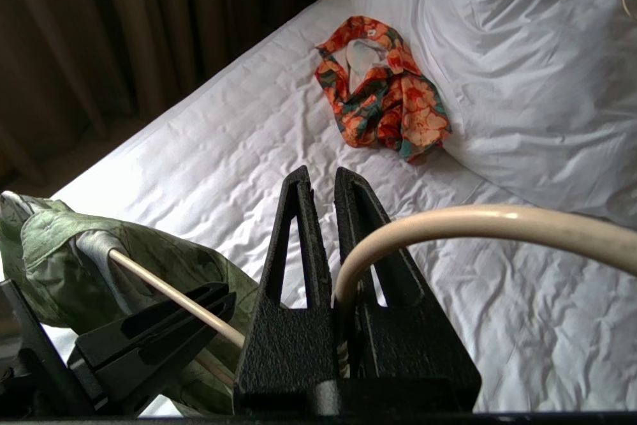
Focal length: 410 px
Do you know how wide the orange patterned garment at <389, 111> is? 224 mm
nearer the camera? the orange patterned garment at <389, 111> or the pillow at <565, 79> the pillow
